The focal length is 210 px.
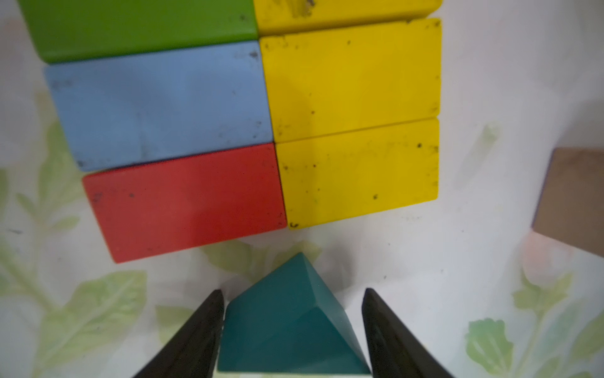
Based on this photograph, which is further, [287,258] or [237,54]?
[287,258]

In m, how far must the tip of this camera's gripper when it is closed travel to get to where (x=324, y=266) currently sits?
0.020

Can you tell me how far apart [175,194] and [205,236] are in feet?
0.056

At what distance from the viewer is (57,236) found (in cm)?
8.3

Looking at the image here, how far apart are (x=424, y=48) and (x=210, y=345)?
0.420 ft

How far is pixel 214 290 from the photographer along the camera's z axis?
9.4 cm

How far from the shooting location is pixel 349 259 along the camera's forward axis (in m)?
0.103

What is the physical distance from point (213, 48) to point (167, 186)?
0.043 metres

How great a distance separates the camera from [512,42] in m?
0.090

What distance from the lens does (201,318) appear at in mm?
77

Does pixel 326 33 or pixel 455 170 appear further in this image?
pixel 455 170

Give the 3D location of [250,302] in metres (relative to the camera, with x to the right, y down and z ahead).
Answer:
(-0.019, 0.047, 0.090)

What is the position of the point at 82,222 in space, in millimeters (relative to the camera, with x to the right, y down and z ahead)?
(-84, 15, 83)

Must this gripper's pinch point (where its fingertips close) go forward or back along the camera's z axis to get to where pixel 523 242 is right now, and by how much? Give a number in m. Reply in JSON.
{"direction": "forward", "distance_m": 0.020}

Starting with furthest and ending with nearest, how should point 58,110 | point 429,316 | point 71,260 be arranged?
point 429,316
point 71,260
point 58,110

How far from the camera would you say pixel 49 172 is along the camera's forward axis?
78 millimetres

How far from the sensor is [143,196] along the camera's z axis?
2.76 inches

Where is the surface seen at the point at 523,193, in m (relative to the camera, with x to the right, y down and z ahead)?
(0.117, 0.005, 0.108)

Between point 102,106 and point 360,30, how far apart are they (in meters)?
0.083

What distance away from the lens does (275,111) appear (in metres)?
0.070

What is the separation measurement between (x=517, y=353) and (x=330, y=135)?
0.605 ft

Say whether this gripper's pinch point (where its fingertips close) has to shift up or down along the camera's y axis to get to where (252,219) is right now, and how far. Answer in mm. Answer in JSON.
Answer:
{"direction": "up", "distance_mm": 38}

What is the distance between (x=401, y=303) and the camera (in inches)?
4.45

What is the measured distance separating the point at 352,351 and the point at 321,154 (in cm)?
6.6

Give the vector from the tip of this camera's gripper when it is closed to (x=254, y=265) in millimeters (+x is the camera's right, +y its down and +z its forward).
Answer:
(-19, -15, 1)

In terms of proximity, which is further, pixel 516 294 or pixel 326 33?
pixel 516 294

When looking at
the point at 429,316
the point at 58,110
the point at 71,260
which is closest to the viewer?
the point at 58,110
